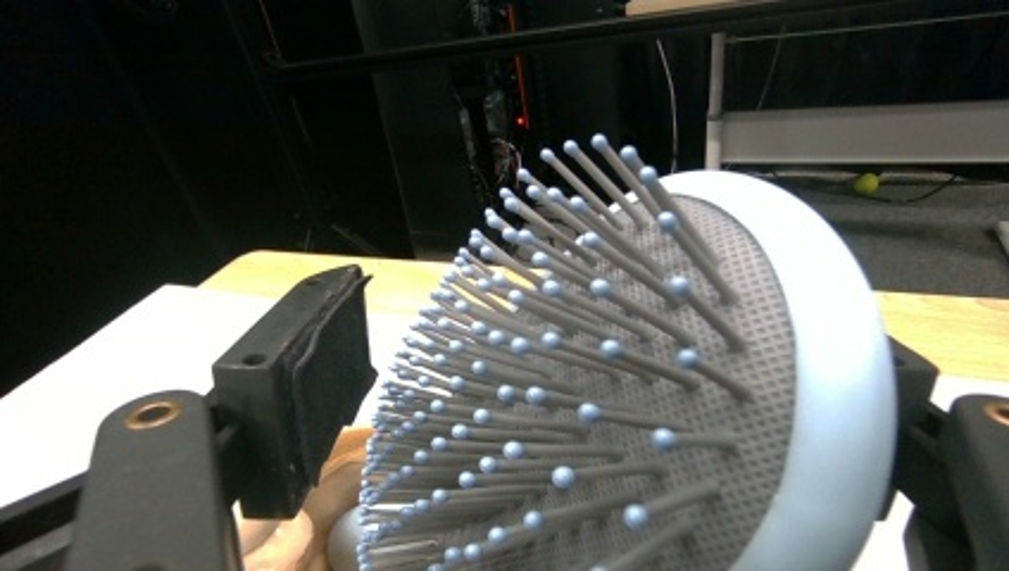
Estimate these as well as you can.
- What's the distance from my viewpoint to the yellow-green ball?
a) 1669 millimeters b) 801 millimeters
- a
